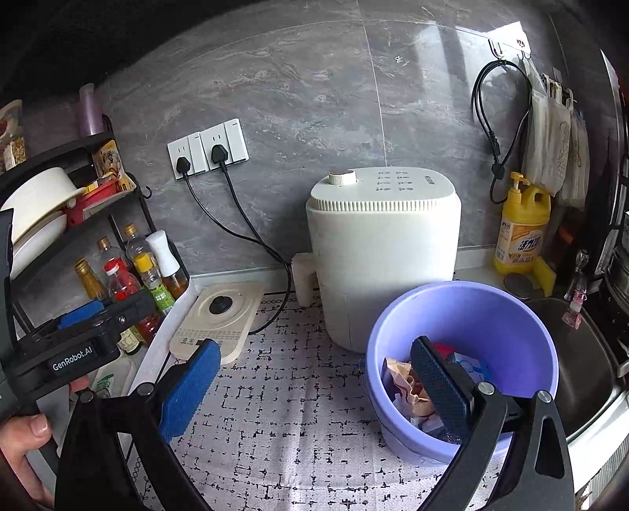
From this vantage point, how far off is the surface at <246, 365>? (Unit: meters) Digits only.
0.397
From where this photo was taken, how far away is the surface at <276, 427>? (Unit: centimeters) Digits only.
29.3
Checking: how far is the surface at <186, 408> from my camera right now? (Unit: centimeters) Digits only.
7.4
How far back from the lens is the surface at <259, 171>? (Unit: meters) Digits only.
0.441
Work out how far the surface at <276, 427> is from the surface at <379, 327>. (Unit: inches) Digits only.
8.8
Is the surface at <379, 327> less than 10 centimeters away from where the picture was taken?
No
